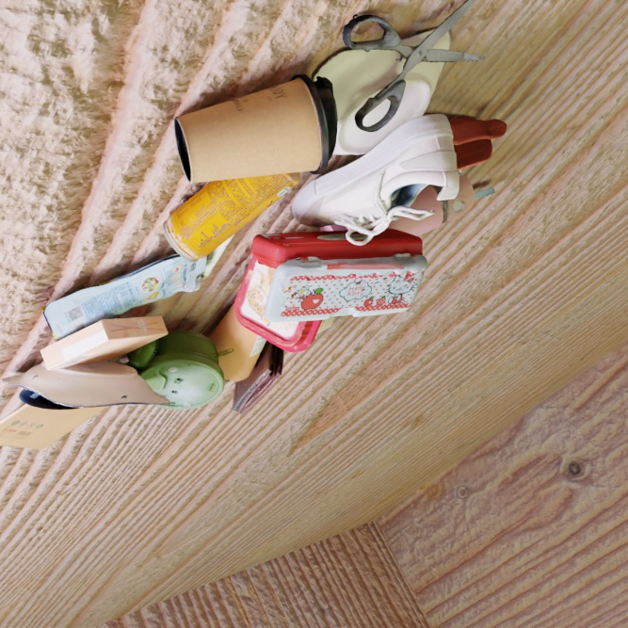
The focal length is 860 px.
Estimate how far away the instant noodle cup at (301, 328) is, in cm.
109.3
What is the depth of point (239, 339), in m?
1.14
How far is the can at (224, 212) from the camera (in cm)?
88.6
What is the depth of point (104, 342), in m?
0.99
